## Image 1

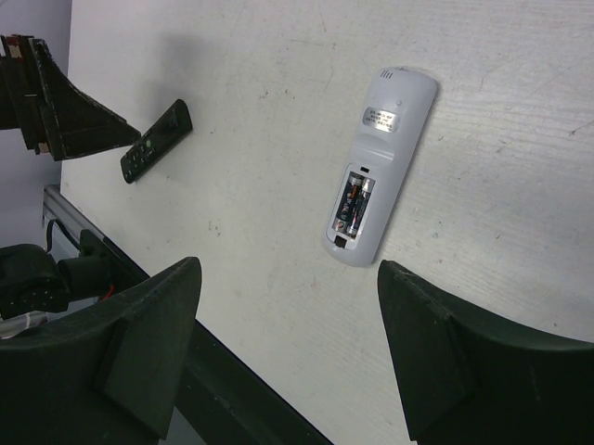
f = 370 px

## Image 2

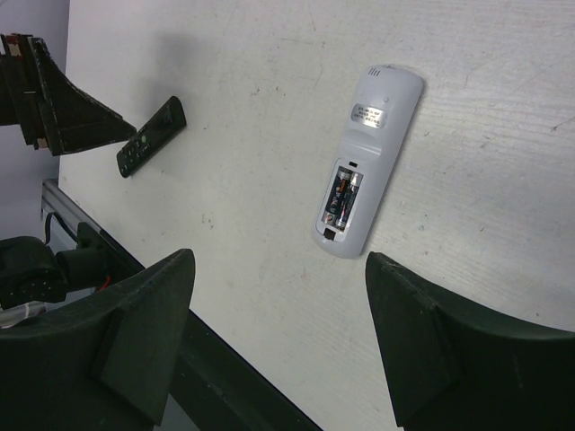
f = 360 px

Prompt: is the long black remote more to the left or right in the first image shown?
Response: Left.

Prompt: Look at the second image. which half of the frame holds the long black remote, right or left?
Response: Left.

